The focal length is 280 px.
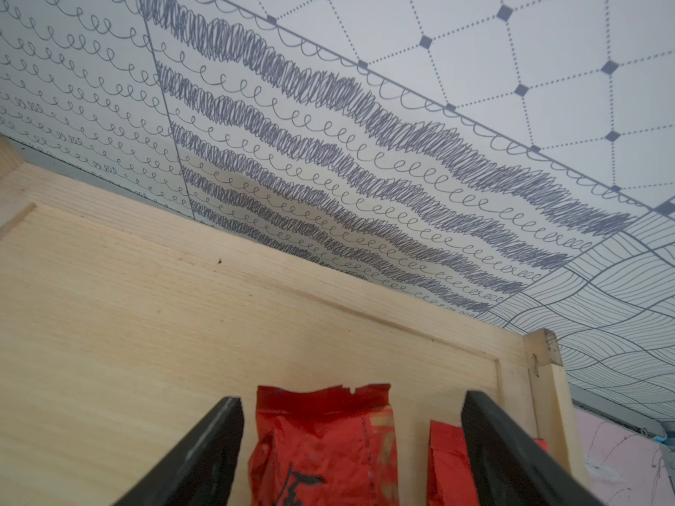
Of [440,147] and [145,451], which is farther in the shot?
[440,147]

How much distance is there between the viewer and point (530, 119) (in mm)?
185

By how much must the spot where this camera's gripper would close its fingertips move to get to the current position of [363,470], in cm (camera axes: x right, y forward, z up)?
(0.4, 0.2, -2.0)

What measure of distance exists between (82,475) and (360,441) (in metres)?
0.097

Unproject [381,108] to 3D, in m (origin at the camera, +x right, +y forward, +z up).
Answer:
(0.034, 0.213, 0.103)

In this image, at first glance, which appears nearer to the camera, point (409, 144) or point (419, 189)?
point (409, 144)

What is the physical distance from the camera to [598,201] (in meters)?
0.211

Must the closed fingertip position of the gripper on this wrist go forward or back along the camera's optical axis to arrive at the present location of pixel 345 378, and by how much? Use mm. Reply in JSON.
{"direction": "forward", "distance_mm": 42}

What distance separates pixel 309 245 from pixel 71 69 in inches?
11.32

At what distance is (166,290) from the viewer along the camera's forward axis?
0.456 feet

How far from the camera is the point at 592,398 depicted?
406 millimetres

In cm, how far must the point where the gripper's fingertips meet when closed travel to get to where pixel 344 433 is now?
1.5

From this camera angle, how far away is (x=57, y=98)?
323mm

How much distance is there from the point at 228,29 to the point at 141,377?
0.713 ft

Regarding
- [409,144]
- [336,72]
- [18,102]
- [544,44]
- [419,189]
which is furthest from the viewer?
[18,102]

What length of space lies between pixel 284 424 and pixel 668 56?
0.835ft

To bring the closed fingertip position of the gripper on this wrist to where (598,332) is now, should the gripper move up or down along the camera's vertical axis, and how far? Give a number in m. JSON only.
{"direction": "down", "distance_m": 0.039}

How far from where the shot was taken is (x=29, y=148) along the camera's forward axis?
1.337 ft

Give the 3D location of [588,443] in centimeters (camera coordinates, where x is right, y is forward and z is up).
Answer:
(34.2, 37.3, -24.2)

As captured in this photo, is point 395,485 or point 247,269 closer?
point 395,485

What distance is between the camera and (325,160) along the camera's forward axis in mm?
265

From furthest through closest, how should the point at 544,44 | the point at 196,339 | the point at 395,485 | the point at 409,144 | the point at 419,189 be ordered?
1. the point at 419,189
2. the point at 409,144
3. the point at 544,44
4. the point at 196,339
5. the point at 395,485

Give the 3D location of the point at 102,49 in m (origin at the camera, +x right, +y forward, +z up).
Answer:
(-0.207, 0.256, 0.168)

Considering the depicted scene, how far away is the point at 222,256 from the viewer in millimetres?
151

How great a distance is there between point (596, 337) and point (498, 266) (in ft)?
0.554

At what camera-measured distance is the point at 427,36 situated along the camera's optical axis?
0.171m

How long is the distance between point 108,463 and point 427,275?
0.308 m
